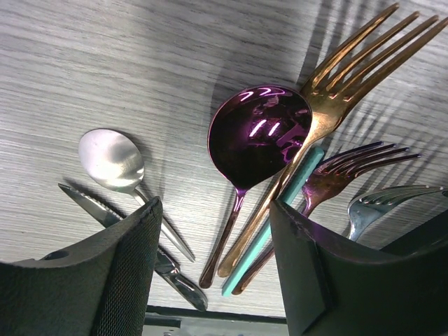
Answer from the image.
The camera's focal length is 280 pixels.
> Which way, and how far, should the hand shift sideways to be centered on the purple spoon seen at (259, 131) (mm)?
Right by 17 mm
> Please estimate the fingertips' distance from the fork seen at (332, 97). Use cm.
7.8 cm
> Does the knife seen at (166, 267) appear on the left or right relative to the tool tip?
Left
